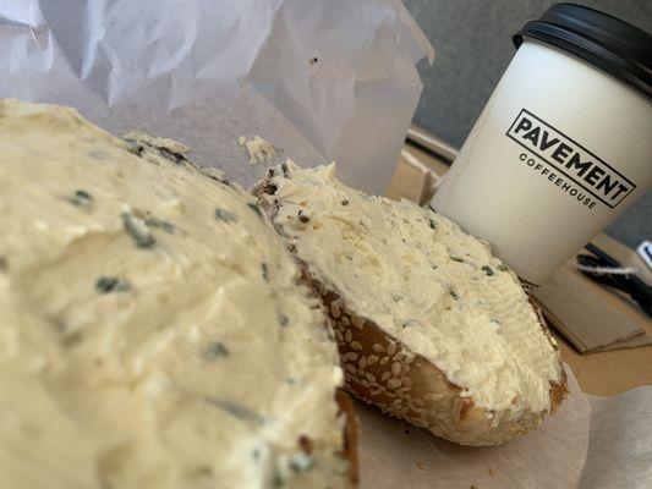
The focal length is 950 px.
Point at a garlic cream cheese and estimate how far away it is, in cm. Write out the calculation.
Pixel: (421, 286)
Edges: (274, 174), (548, 384)
Size in pixels = √((548 - 274)² + (384 - 174)²) = 345 px
Physical size ≈ 10.0 cm
Distance = focal length · physical size / size in pixels = 950 · 10.0 / 345 = 27.5 cm
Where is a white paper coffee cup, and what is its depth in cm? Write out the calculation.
Pixel: (552, 148)
Edges: (503, 258), (613, 18)
Size in pixels = √((613 - 503)² + (258 - 18)²) = 264 px
Physical size ≈ 8.8 cm
Distance = focal length · physical size / size in pixels = 950 · 8.8 / 264 = 31.7 cm
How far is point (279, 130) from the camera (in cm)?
33.0
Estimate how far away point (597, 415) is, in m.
0.308
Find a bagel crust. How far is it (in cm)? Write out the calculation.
Pixel: (387, 342)
Edges: (269, 174), (533, 428)
Size in pixels = √((533 - 269)² + (428 - 174)²) = 366 px
Physical size ≈ 10.2 cm
Distance = focal length · physical size / size in pixels = 950 · 10.2 / 366 = 26.5 cm
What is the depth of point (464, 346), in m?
0.266
